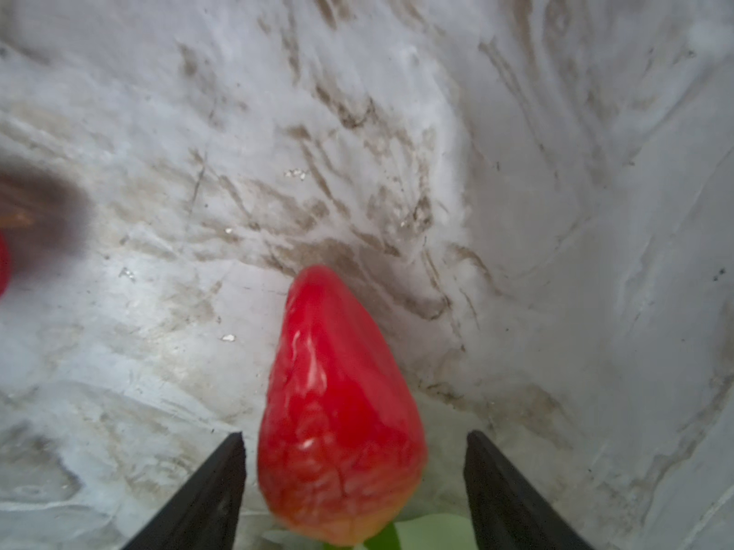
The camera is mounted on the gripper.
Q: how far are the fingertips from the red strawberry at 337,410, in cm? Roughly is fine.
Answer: 2 cm
